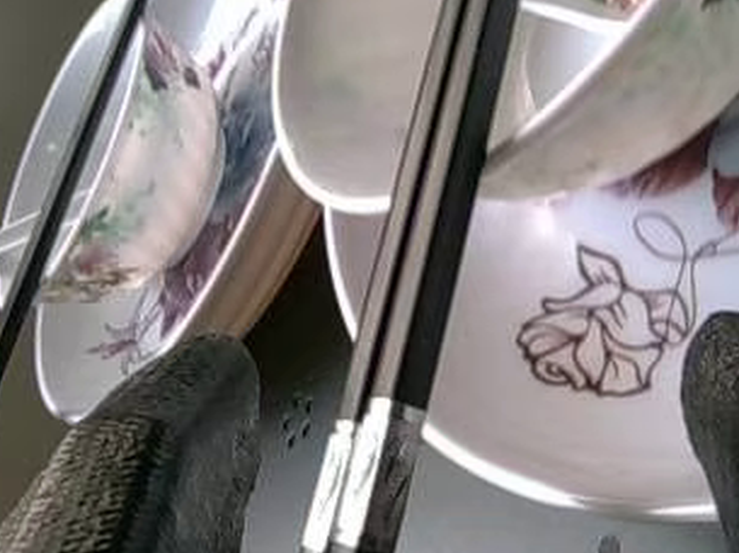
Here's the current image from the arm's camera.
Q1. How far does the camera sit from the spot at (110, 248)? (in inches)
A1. 13.6 inches

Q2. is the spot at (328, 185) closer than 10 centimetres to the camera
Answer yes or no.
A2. no

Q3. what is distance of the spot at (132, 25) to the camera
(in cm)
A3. 34.4 centimetres

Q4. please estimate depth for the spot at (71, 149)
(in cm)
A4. 34.2 centimetres

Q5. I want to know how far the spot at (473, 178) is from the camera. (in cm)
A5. 14.3 centimetres

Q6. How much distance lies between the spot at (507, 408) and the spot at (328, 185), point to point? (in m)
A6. 0.054 metres

